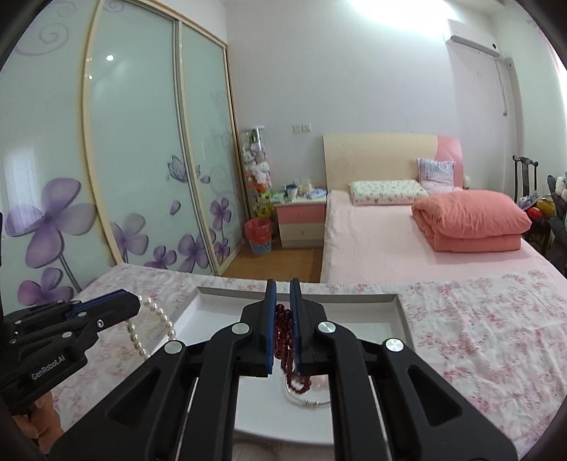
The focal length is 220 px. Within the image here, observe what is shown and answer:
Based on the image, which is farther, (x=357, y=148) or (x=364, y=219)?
(x=357, y=148)

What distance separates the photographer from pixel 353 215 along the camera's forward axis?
1.46m

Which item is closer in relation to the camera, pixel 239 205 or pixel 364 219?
pixel 364 219

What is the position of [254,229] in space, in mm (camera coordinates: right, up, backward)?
(-258, 6, -1941)

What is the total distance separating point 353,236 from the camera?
3.891 ft

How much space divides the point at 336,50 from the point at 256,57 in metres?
0.81

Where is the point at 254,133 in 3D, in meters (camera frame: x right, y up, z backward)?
(-0.272, 0.903, -1.902)

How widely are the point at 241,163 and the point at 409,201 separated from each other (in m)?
1.62

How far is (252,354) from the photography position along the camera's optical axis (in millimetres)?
67

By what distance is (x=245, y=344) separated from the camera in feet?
0.23

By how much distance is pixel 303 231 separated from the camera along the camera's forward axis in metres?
1.96

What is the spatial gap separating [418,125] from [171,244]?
234.4cm

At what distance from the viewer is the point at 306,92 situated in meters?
1.79

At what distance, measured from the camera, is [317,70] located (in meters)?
1.67

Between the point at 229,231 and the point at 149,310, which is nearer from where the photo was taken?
the point at 149,310

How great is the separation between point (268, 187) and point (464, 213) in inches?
66.46

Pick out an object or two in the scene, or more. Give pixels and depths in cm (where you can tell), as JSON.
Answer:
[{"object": "tray", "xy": [397, 310], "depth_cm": 25.4}, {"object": "dark red bead strand", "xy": [288, 351]}, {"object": "silver bangle", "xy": [312, 402]}]

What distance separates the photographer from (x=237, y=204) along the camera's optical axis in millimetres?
2127
